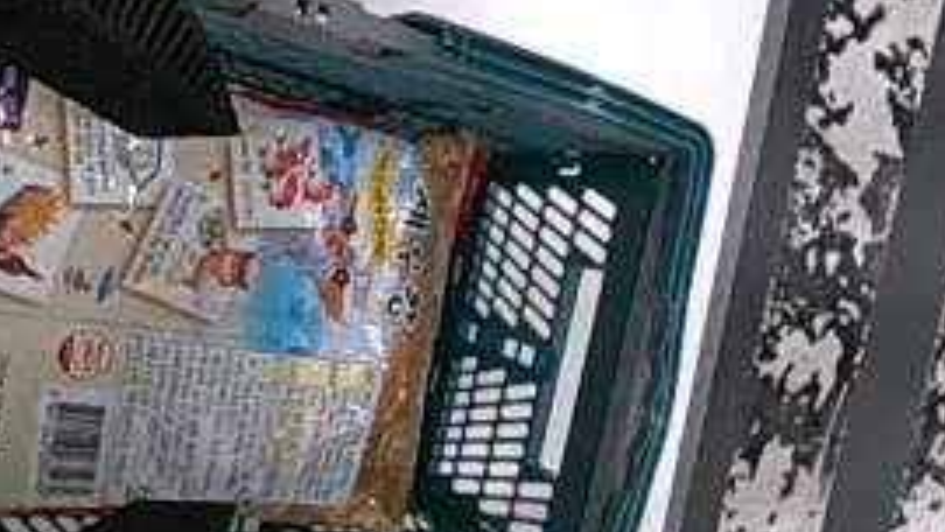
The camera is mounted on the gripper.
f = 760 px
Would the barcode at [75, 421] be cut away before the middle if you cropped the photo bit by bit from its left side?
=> yes
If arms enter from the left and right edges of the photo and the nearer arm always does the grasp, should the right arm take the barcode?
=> no
